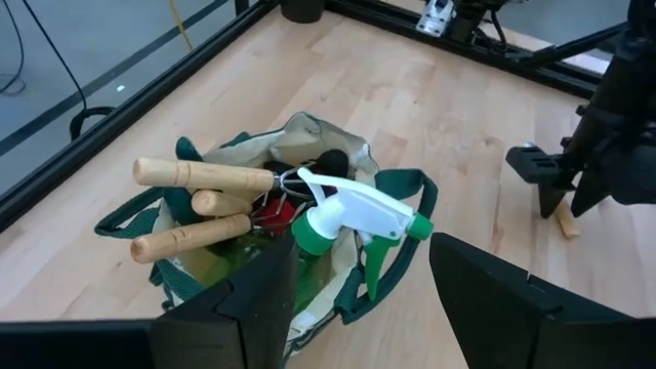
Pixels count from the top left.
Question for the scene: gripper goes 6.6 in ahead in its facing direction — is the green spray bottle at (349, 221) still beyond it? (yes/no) No.
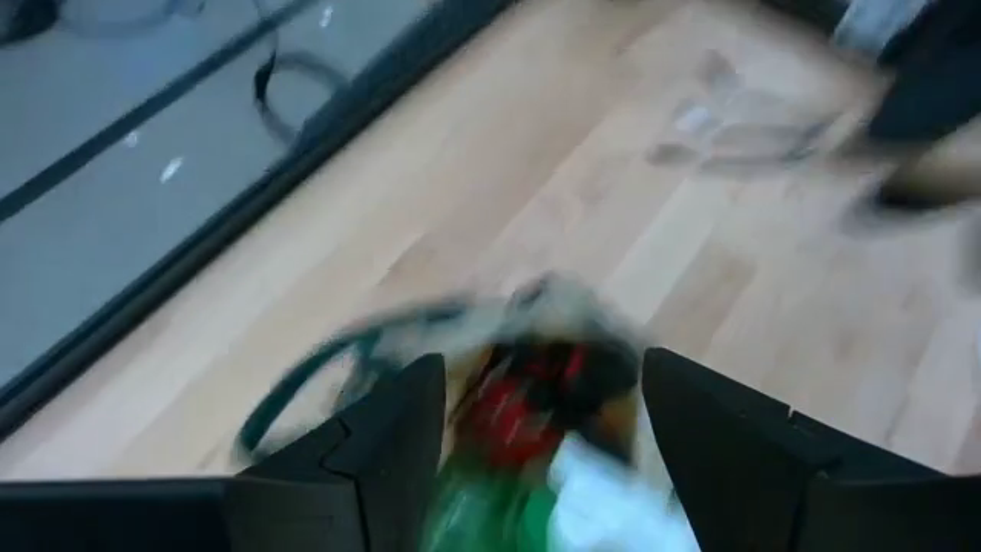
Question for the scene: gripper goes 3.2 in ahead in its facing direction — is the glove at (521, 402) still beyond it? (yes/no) Yes.
